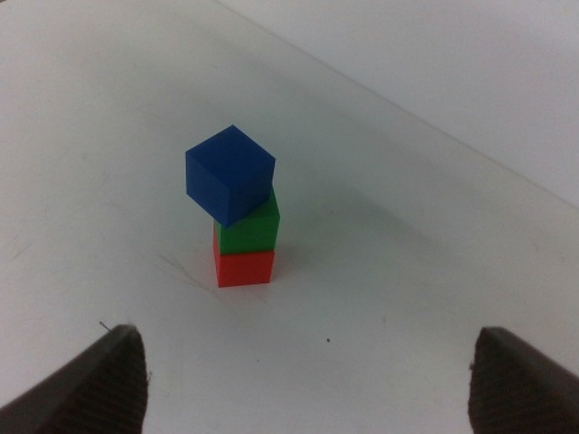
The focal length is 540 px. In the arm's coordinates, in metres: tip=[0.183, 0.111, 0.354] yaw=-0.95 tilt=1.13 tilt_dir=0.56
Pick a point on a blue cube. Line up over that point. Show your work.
Blue cube: at (230, 172)
Where the gripper would land: below the image
Offset right in the image ~ -0.023 m
Offset up in the image ~ 0.257 m
Image right, in the arm's axes = (cos(yaw), sin(yaw)) = (cos(-0.95), sin(-0.95)) = (0.582, -0.813)
Image up, in the arm's axes = (-sin(yaw), cos(yaw)) = (0.813, 0.582)
Move = offset right * image right + offset up * image up = -0.023 * (0.582, -0.813) + 0.257 * (0.813, 0.582) = (0.196, 0.168) m
New position = tip + move = (0.183, 0.111) + (0.196, 0.168) = (0.379, 0.279) m
Length of the move = sqrt(0.196**2 + 0.168**2) = 0.258 m
Already lined up (within 0.02 m)? 0.258 >= 0.02, so no
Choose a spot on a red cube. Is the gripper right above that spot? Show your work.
Red cube: at (245, 265)
Where the gripper would land: below the image
Offset right in the image ~ -0.002 m
Offset up in the image ~ 0.258 m
Image right, in the arm's axes = (cos(yaw), sin(yaw)) = (cos(-0.95), sin(-0.95)) = (0.582, -0.813)
Image up, in the arm's axes = (-sin(yaw), cos(yaw)) = (0.813, 0.582)
Move = offset right * image right + offset up * image up = -0.002 * (0.582, -0.813) + 0.258 * (0.813, 0.582) = (0.209, 0.152) m
New position = tip + move = (0.183, 0.111) + (0.209, 0.152) = (0.392, 0.263) m
Length of the move = sqrt(0.209**2 + 0.152**2) = 0.258 m
Lined up (within 0.02 m)? 0.258 >= 0.02, so no
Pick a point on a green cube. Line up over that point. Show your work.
Green cube: at (251, 227)
Where the gripper would land: below the image
Offset right in the image ~ -0.001 m
Offset up in the image ~ 0.259 m
Image right, in the arm's axes = (cos(yaw), sin(yaw)) = (cos(-0.95), sin(-0.95)) = (0.582, -0.813)
Image up, in the arm's axes = (-sin(yaw), cos(yaw)) = (0.813, 0.582)
Move = offset right * image right + offset up * image up = -0.001 * (0.582, -0.813) + 0.259 * (0.813, 0.582) = (0.210, 0.152) m
New position = tip + move = (0.183, 0.111) + (0.210, 0.152) = (0.393, 0.263) m
Length of the move = sqrt(0.210**2 + 0.152**2) = 0.259 m
Already lined up (within 0.02 m)? 0.259 >= 0.02, so no
